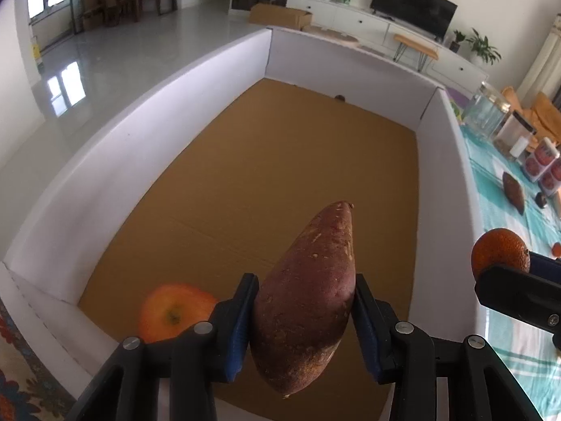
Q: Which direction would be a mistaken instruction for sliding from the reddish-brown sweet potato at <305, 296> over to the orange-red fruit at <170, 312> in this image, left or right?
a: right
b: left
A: a
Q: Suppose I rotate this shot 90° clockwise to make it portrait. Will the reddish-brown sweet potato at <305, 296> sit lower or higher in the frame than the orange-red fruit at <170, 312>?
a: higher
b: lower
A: b
